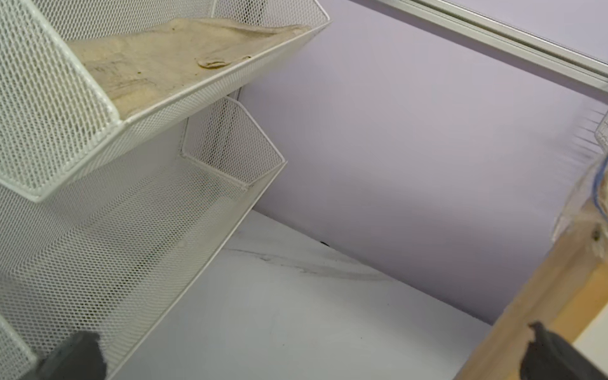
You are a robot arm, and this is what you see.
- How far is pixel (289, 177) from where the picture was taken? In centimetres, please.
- 73.9 cm
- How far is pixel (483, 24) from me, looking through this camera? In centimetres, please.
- 52.6 cm
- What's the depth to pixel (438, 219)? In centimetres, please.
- 67.9 cm
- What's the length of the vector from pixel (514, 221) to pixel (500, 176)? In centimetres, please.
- 7.0 cm
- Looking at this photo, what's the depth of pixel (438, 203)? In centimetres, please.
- 66.7 cm
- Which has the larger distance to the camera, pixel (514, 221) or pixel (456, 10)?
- pixel (514, 221)
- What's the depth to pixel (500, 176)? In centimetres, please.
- 61.7 cm
